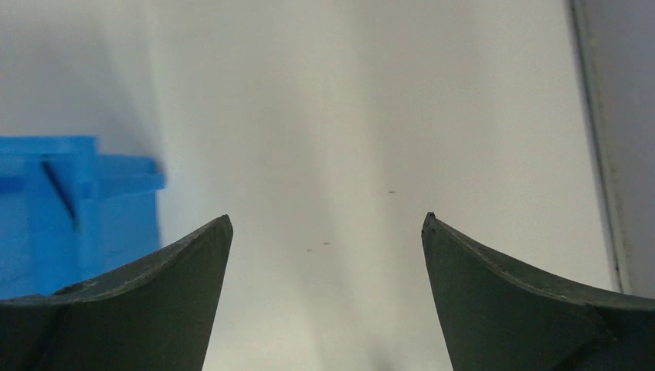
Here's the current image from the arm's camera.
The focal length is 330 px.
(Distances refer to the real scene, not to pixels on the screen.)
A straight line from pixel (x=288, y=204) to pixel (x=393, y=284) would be 5.4 in long.
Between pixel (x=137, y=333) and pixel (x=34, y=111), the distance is 14.4 in.
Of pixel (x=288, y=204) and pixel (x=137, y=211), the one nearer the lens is pixel (x=137, y=211).
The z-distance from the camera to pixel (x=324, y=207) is 13.3 in.
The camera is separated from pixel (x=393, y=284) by 13.5 in.
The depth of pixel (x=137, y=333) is 2.9 in.
